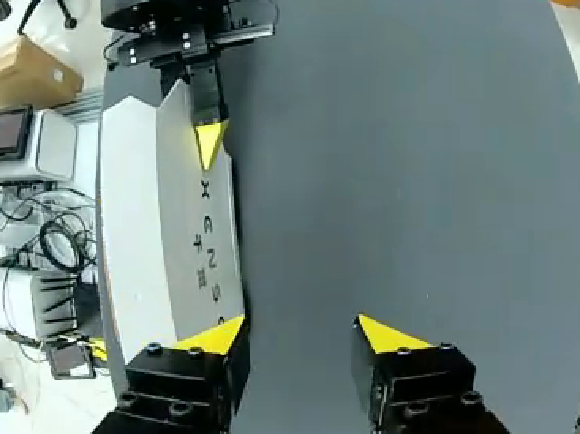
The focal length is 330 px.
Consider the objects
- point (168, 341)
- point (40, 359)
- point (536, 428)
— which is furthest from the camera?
point (40, 359)

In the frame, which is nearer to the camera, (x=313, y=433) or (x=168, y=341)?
(x=168, y=341)

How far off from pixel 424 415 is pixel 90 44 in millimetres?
1688

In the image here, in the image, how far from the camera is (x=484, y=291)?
33.4 cm

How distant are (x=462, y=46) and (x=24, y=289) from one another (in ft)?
4.207

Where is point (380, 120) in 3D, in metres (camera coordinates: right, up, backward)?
(0.099, 0.107, -0.349)

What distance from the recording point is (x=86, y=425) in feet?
3.592

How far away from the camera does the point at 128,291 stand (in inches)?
7.01

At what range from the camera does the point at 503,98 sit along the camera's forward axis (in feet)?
1.128

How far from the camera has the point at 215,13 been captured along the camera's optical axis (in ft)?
0.649

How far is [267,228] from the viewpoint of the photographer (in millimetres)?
349

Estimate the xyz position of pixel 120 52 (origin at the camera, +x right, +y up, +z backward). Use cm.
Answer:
(-13.1, 12.4, -20.8)

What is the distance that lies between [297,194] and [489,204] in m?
0.224

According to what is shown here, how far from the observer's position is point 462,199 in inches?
13.40

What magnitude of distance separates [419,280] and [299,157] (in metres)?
0.187

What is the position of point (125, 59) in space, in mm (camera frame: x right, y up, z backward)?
(-126, 118, -210)

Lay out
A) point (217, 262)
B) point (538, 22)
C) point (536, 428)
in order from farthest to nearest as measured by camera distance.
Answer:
point (538, 22) > point (536, 428) > point (217, 262)

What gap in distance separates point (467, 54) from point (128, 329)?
0.462m

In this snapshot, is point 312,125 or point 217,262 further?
point 312,125

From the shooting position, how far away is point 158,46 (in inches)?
8.11

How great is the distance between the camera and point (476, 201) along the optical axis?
1.114 ft

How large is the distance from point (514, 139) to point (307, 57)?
0.911ft

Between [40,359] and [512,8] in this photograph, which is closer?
[512,8]
